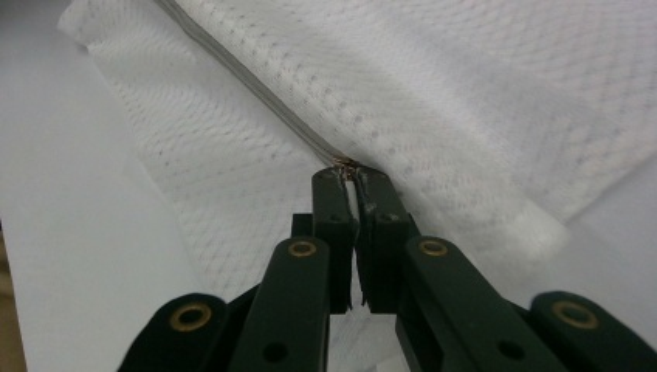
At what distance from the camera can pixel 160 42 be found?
0.622 ft

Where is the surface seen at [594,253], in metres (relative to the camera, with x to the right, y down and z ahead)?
(0.085, 0.022, 0.106)

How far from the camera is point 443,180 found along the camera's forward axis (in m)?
0.10

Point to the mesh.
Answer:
[479,93]

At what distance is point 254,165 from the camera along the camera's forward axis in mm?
142

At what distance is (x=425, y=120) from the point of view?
123 millimetres

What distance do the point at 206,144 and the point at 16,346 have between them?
137 mm

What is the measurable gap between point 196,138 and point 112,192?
0.06 metres

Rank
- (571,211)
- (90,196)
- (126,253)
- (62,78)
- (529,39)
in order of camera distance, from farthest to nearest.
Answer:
(62,78), (90,196), (126,253), (529,39), (571,211)

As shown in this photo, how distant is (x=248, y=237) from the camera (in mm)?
131

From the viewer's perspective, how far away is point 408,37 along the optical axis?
0.511 ft

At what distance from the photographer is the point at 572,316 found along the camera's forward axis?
5.6 cm

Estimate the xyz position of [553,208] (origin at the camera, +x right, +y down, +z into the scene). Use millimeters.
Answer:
(77, 8, 114)

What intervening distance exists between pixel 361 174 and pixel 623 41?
117 millimetres

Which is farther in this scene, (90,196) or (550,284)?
(90,196)

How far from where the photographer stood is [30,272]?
0.570ft

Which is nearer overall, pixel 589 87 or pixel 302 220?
pixel 302 220
